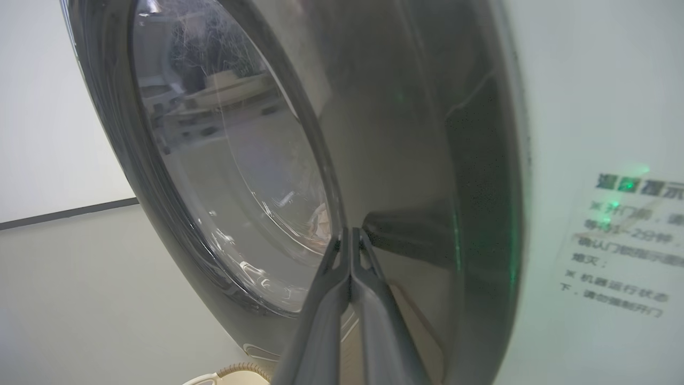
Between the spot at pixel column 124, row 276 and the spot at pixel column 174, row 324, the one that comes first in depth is the spot at pixel column 174, row 324.
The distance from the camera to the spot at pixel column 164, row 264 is 35 in.
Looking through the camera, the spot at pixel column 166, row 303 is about 28 in away.
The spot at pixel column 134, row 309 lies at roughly 28 in from the camera.
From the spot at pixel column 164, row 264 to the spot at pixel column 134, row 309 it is 8 in.
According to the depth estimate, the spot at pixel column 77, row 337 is 25 in from the camera.
